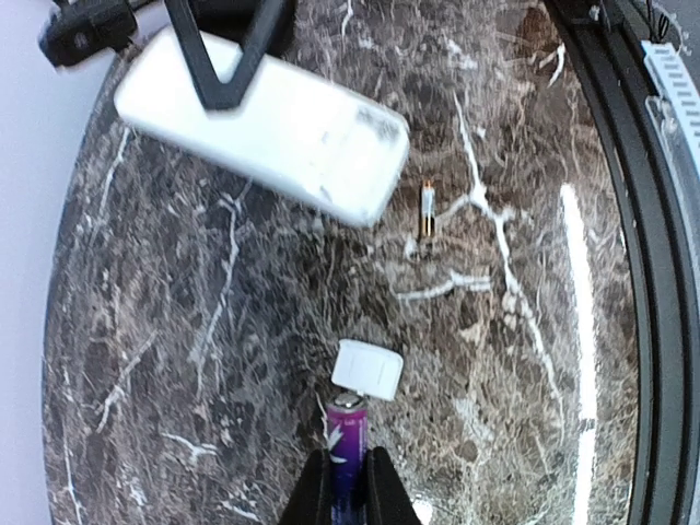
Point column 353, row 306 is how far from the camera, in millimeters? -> 285 millimetres.
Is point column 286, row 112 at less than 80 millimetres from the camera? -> No.
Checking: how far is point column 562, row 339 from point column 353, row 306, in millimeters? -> 157 millimetres.
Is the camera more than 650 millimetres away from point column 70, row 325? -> No.
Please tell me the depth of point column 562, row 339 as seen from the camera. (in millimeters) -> 226 millimetres.
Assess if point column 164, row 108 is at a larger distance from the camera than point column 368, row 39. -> No.
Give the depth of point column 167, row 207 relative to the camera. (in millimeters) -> 385 millimetres.
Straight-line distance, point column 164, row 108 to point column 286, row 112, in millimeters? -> 53 millimetres.
